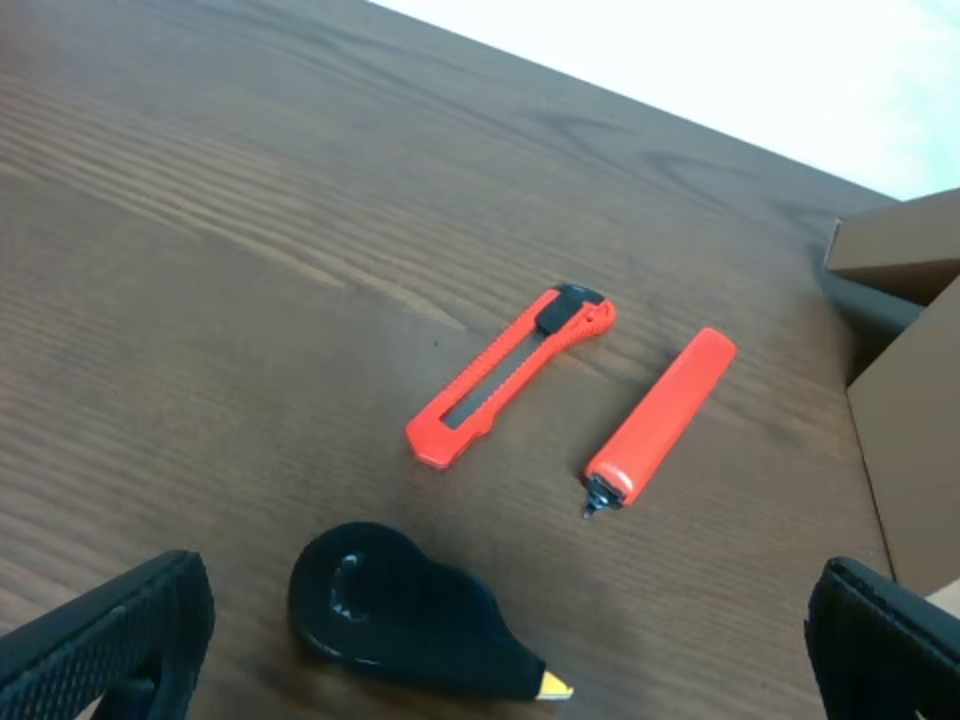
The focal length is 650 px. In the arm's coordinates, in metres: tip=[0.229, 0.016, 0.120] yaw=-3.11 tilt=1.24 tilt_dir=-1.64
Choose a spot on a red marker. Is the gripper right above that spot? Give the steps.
Red marker: at (629, 459)
Spot straight below the gripper: below the image
Offset right in the image ≈ 0.079 m
Offset up in the image ≈ 0.109 m
Image right, in the arm's axes = (cos(yaw), sin(yaw)) = (cos(-3.11), sin(-3.11)) = (-1.000, -0.032)
Image up, in the arm's axes = (-sin(yaw), cos(yaw)) = (0.032, -1.000)
Move = offset right × image right + offset up × image up = 0.079 × (-1.000, -0.032) + 0.109 × (0.032, -1.000) = (-0.076, -0.112) m
Goal = tip + move = (0.229, 0.016) + (-0.076, -0.112) = (0.153, -0.096) m
Length of the move = √((-0.076)² + (-0.112)²) = 0.135 m
Lined up (within 0.02 m)? 0.135 ≥ 0.02, so no
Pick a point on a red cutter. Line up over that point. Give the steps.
Red cutter: at (571, 313)
Spot straight below the gripper: below the image
Offset right in the image ≈ 0.065 m
Offset up in the image ≈ 0.202 m
Image right, in the arm's axes = (cos(yaw), sin(yaw)) = (cos(-3.11), sin(-3.11)) = (-1.000, -0.032)
Image up, in the arm's axes = (-sin(yaw), cos(yaw)) = (0.032, -1.000)
Move = offset right × image right + offset up × image up = 0.065 × (-1.000, -0.032) + 0.202 × (0.032, -1.000) = (-0.059, -0.204) m
Goal = tip + move = (0.229, 0.016) + (-0.059, -0.204) = (0.170, -0.188) m
Length of the move = √((-0.059)² + (-0.204)²) = 0.212 m
Lined up before the move (within 0.02 m)? 0.212 ≥ 0.02, so no
